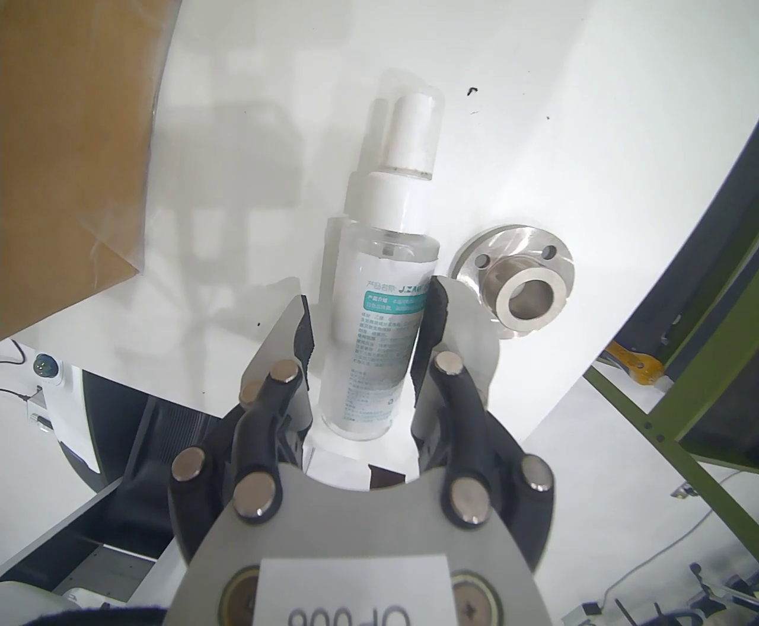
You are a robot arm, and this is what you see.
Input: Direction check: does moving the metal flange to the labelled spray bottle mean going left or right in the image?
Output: left
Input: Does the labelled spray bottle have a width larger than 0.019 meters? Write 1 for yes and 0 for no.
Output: 1
